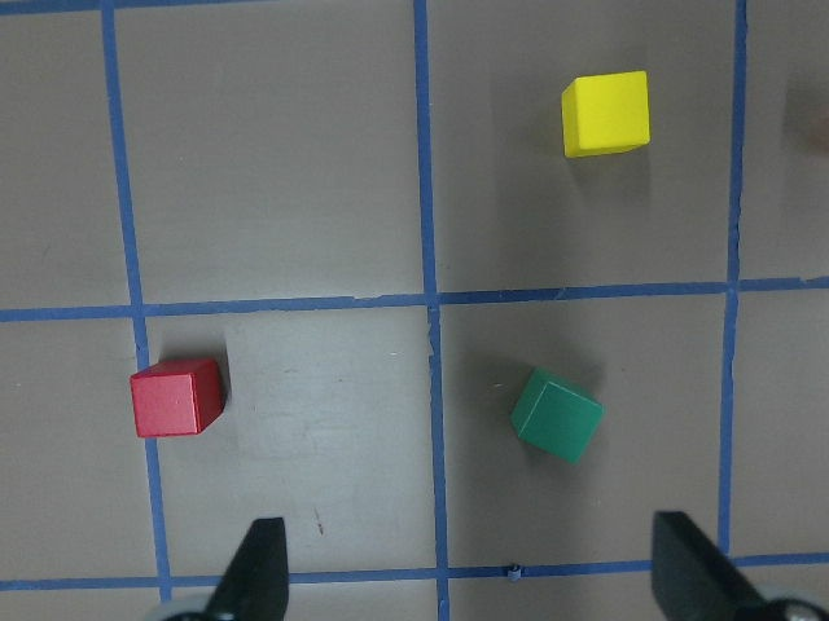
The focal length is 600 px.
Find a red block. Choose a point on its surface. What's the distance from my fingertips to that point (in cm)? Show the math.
Where the fingertips would meet: pixel (464, 528), depth ~ 16.0 cm
Red block: pixel (176, 393), depth ~ 44.0 cm
Forward = object depth - fingertip depth = 44.0 - 16.0 = 28.0 cm
Right of the fingertips ~ -18.9 cm
Down from the fingertips ~ 0.2 cm
Straight-line distance = sqrt(forward**2 + right**2 + down**2) = sqrt(28.0**2 + (-18.9)**2 + 0.2**2) = 33.8 cm
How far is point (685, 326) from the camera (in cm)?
48.6
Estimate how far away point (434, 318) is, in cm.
48.5
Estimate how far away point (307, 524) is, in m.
0.51
